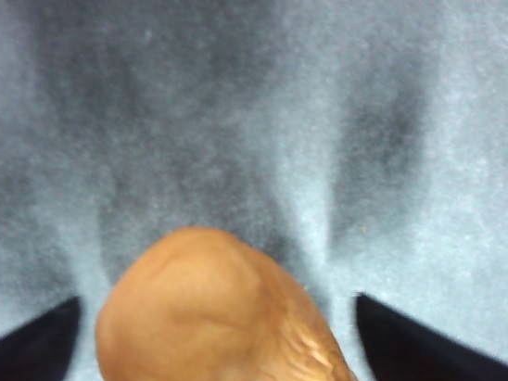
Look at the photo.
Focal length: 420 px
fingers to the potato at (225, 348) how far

39 mm

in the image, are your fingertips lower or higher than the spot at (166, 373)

higher

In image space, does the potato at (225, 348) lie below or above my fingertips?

below

